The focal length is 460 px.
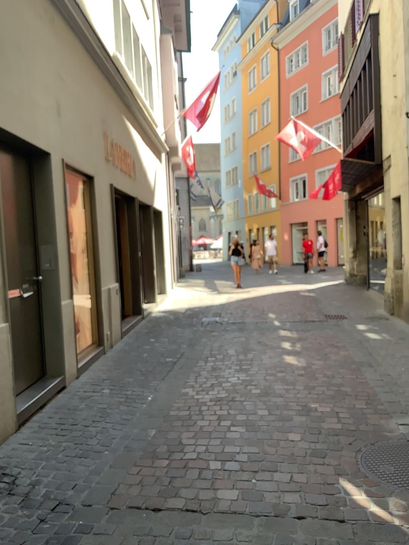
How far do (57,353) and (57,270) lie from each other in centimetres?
83

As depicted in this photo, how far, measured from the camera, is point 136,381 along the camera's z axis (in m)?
4.78

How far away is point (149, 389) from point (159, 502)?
2007mm

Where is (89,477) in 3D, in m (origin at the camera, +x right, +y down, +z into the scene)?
(-0.71, 1.27, 2.83)

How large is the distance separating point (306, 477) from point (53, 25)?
4.75 metres

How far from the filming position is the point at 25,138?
3871 millimetres

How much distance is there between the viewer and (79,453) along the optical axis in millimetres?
3150

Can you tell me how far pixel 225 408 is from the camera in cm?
386

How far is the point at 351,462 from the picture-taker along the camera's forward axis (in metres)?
2.89

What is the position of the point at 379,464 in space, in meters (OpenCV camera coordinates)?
(1.08, 1.20, 2.87)

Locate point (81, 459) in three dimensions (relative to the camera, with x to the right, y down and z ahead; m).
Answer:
(-0.82, 1.25, 3.06)

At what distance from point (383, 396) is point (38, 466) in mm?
2882

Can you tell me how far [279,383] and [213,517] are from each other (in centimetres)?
227

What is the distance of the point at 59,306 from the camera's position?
460cm

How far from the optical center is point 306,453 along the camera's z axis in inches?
118

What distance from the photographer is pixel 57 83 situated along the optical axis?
4762mm

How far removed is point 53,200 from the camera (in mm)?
4457
